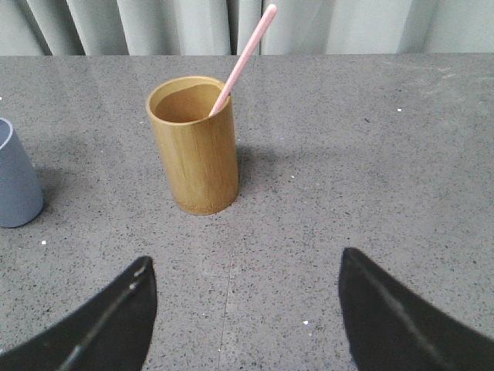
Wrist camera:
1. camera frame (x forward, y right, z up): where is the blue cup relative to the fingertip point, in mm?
(285, -237, 11)
